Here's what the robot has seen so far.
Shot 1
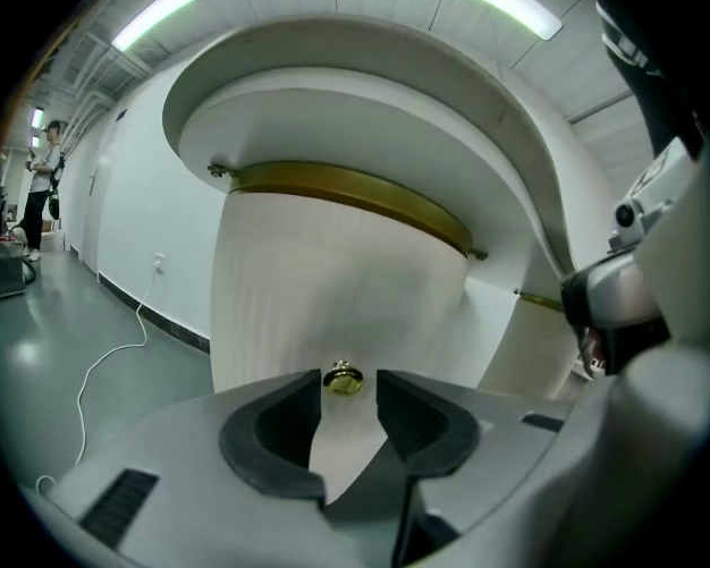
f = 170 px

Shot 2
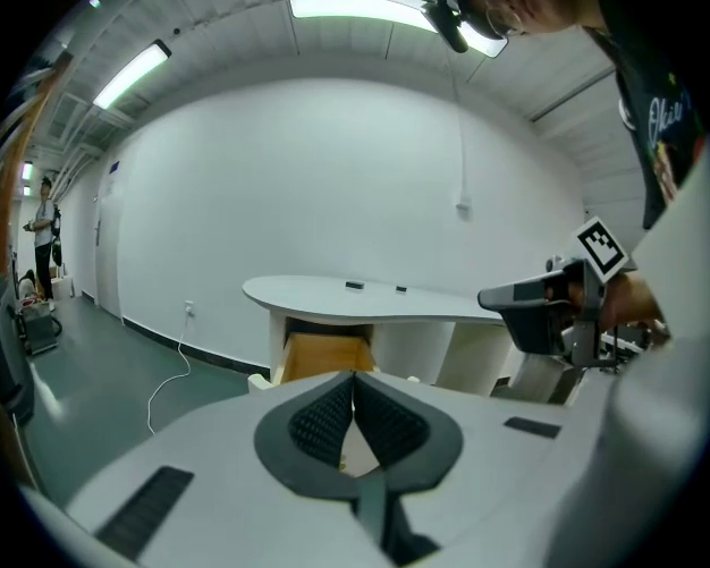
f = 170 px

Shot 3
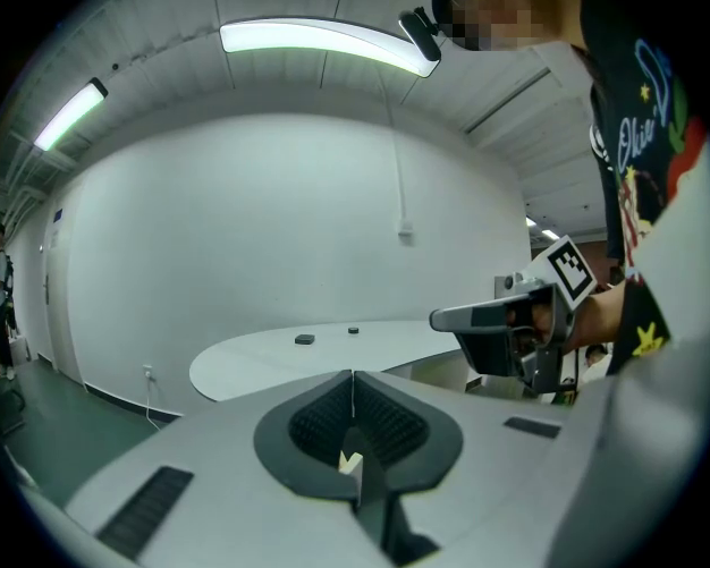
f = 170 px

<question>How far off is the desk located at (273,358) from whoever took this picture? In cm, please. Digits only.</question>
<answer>49.1</answer>
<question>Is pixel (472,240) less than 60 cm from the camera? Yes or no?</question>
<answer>no</answer>
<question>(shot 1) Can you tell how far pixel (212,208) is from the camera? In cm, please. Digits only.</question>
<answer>61.2</answer>
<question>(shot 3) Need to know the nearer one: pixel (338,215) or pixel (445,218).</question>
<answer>pixel (338,215)</answer>
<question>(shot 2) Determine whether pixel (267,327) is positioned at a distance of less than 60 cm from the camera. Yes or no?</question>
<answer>no</answer>
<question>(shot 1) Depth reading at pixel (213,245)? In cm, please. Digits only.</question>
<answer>66.1</answer>
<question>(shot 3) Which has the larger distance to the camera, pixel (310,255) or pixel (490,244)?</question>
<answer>pixel (490,244)</answer>
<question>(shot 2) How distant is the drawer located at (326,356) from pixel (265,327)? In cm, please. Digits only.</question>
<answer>68.8</answer>
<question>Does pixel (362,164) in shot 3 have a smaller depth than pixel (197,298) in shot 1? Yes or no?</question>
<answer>no</answer>
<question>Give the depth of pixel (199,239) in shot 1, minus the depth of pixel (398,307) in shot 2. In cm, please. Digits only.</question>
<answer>19.1</answer>
